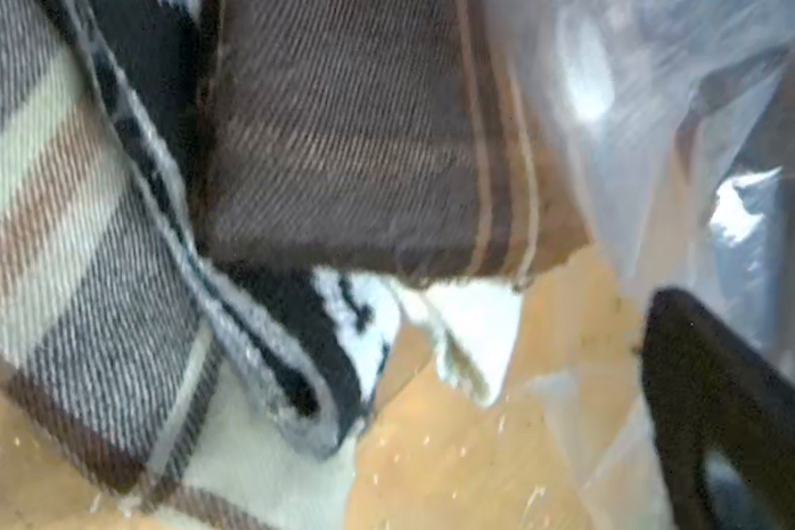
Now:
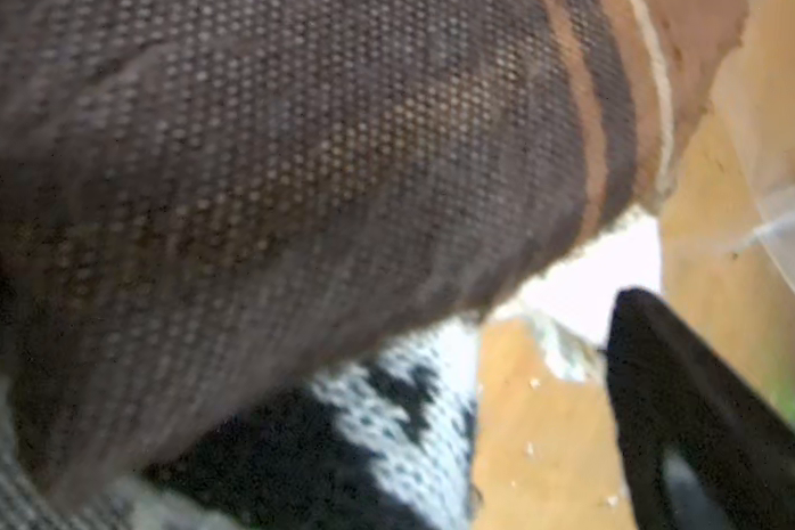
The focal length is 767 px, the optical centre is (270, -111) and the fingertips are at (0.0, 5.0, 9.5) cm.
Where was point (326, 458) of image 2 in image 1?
[315, 314]
